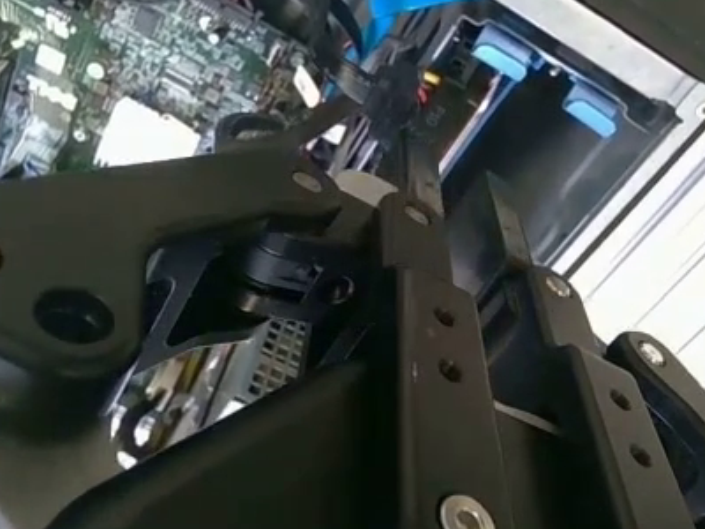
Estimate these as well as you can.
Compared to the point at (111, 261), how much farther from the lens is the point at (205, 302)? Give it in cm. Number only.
3.5
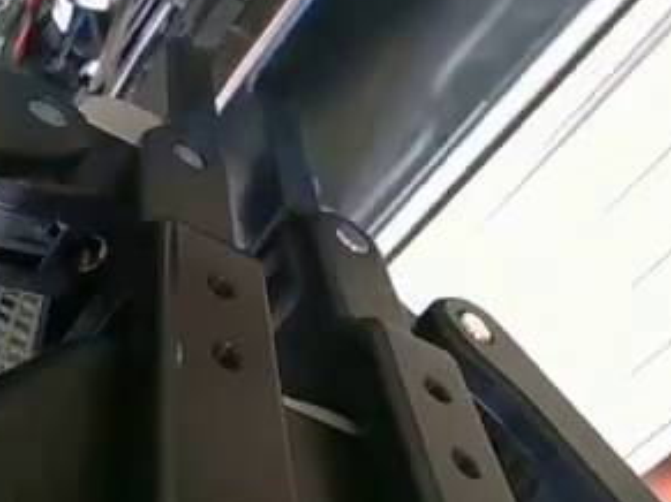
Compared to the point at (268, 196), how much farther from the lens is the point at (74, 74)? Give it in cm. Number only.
15.3
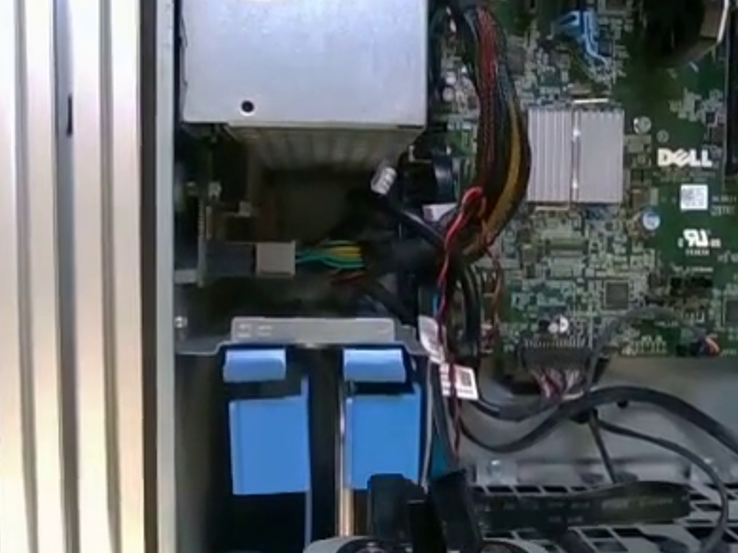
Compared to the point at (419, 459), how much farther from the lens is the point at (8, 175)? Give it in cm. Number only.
13.0
